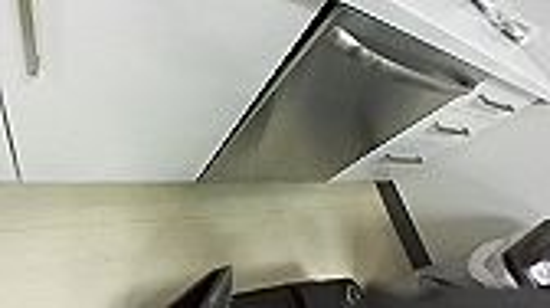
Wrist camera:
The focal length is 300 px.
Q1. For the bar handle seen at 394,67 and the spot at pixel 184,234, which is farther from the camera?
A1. the spot at pixel 184,234

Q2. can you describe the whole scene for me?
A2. it's a tilted view of a kitchen with white cabinetry and a stainless steel appliance that looks like a dishwasher. a stack of drawers sits beside it under a white countertop, and a pale wood-look surface runs across the lower part. some dark parts, probably the gripper's, show along the bottom edge.

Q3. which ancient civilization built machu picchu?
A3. the inca built machu picchu in the 15th century.

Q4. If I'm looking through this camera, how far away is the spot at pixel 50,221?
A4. about 846 mm

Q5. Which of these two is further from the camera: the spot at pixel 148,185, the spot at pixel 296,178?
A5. the spot at pixel 296,178

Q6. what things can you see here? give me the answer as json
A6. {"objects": ["stainless steel appliance front with a curved handle", "white cabinets", "white drawers", "metal handles", "white countertop", "light wood-look surface", "black gripper parts"]}

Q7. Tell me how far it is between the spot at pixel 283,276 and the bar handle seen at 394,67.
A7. about 869 mm

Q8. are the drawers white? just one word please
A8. yes

